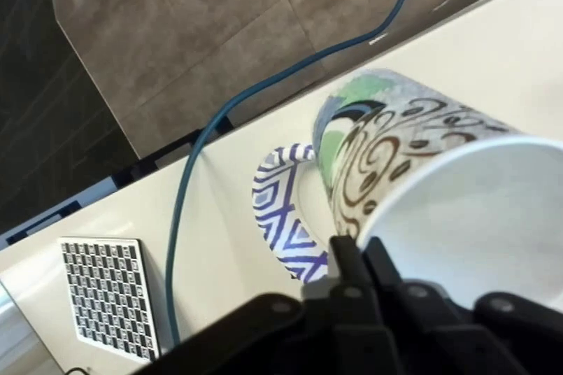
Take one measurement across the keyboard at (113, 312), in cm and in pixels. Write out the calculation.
Actual size: about 20.9 cm
Edge pixels: (97, 238), (123, 355)
Size in the image = sqrt((123 - 97)^2 + (355 - 238)^2) = 120 px
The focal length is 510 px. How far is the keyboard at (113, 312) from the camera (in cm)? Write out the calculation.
Depth = focal length * actual size / size in the image = 510 * 20.9 / 120 = 88.8 cm
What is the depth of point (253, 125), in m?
0.48
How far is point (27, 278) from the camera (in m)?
1.37
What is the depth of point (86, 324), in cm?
100.0
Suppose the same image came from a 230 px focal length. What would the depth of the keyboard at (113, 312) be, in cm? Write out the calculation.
Depth = focal length * actual size / size in the image = 230 * 20.9 / 120 = 40.1 cm
